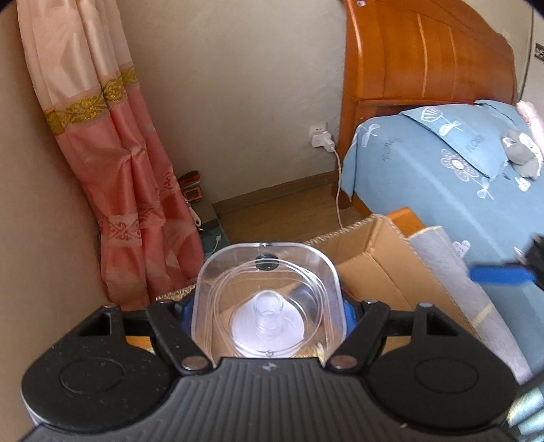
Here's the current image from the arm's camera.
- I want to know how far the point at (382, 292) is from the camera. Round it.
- approx. 26cm
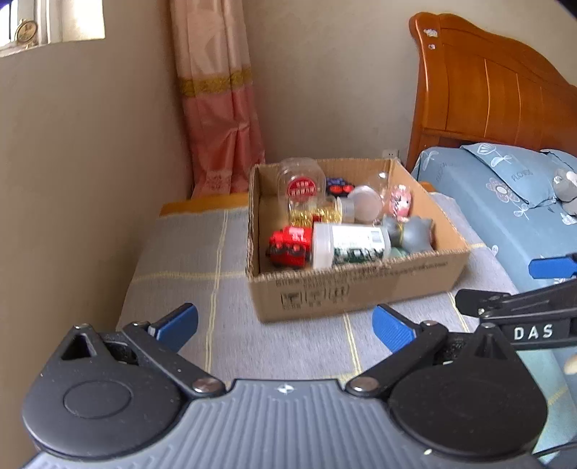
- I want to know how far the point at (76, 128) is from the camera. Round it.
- approx. 28cm
